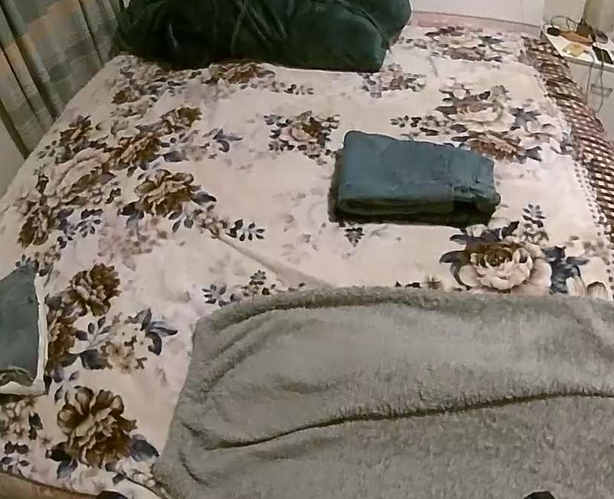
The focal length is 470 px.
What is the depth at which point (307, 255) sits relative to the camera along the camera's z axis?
85.8 cm

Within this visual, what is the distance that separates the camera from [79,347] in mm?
784

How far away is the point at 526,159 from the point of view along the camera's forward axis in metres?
0.99

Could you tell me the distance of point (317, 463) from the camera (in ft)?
2.04

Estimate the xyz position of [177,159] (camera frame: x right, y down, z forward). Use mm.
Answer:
(-312, -229, 1092)

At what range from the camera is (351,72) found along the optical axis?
131.8 centimetres

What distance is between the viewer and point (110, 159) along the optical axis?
112.9 cm

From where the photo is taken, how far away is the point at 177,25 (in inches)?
52.61

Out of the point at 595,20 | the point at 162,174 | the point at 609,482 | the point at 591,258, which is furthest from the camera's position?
the point at 595,20

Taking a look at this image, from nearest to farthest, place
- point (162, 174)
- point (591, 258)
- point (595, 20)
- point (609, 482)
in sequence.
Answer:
point (609, 482) < point (591, 258) < point (162, 174) < point (595, 20)

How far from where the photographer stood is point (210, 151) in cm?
110.1

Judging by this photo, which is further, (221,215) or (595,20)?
(595,20)

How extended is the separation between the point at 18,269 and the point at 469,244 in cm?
95.8

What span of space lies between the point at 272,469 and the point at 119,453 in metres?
0.27

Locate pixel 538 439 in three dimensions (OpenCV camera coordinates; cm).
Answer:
(35.1, 27.0, 58.8)

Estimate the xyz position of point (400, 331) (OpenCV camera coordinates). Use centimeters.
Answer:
(15.1, 12.9, 72.8)

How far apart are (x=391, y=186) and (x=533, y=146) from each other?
453 mm

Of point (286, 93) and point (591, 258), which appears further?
point (286, 93)

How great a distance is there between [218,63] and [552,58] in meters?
1.13

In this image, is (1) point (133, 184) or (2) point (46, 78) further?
(2) point (46, 78)

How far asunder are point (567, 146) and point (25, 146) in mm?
1731

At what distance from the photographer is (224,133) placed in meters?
1.14

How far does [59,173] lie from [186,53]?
55.9 cm
